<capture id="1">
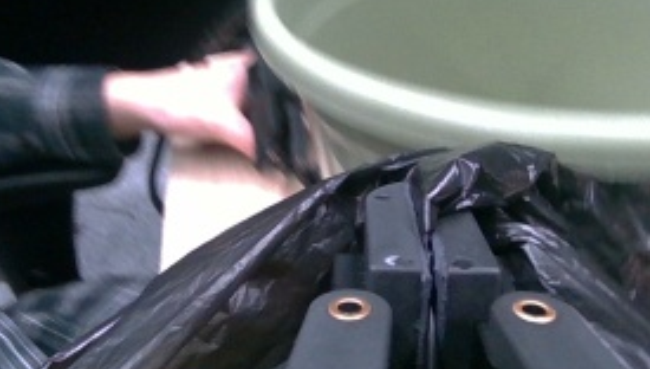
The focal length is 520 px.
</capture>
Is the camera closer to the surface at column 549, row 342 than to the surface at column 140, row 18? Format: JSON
{"value": true}
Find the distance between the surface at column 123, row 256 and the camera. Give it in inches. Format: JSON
{"value_in": 52.5}
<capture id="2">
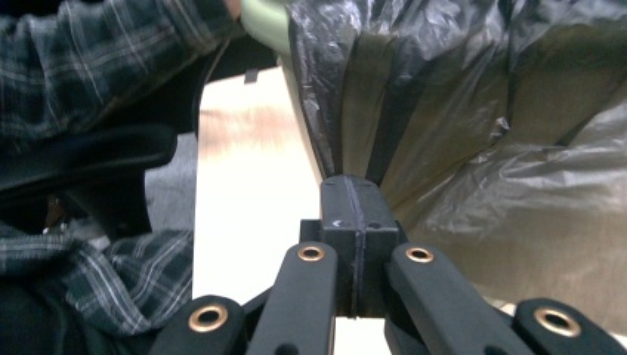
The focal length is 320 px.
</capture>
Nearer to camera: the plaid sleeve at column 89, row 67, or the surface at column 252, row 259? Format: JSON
{"value": "surface at column 252, row 259"}
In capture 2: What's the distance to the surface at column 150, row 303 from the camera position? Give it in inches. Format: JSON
{"value_in": 13.2}
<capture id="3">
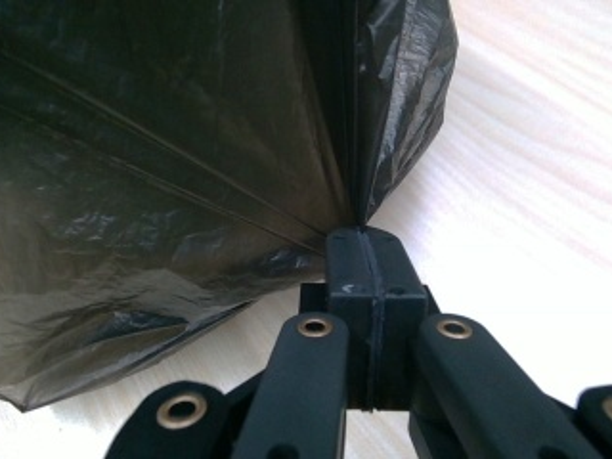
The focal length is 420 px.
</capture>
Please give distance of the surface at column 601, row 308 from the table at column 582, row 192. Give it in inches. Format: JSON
{"value_in": 2.3}
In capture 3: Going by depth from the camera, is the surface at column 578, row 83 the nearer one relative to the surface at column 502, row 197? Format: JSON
{"value": false}
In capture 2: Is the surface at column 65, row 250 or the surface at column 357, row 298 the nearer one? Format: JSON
{"value": "surface at column 357, row 298"}
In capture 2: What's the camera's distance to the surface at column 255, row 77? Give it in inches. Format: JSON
{"value_in": 21.3}
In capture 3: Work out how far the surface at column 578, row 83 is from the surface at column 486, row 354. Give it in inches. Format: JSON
{"value_in": 9.1}
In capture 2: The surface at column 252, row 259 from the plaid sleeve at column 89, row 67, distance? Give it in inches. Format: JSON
{"value_in": 10.3}
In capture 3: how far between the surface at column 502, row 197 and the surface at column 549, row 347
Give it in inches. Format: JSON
{"value_in": 2.8}
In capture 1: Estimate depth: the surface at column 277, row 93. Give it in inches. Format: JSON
{"value_in": 14.5}
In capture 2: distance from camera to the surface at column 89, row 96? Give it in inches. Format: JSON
{"value_in": 13.5}
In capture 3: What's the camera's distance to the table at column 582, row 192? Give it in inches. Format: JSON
{"value_in": 7.5}
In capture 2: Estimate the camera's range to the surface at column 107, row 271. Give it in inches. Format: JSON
{"value_in": 13.4}
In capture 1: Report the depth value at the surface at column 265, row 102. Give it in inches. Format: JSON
{"value_in": 14.5}
